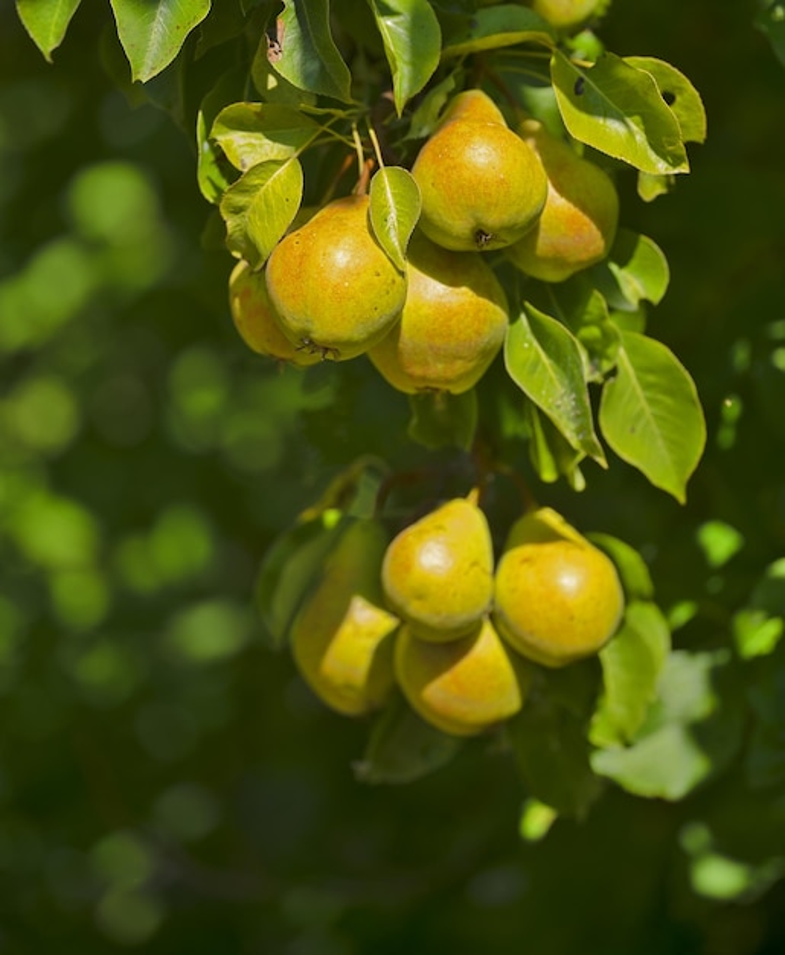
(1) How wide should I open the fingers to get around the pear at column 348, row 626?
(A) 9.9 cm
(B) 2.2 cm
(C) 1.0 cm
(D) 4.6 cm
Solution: D
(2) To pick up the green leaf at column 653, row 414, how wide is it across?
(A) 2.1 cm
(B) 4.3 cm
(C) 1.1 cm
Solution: B
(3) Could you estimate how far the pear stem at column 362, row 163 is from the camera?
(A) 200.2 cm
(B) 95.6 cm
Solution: B
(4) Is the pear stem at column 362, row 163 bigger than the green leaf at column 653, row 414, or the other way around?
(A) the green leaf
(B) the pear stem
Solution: A
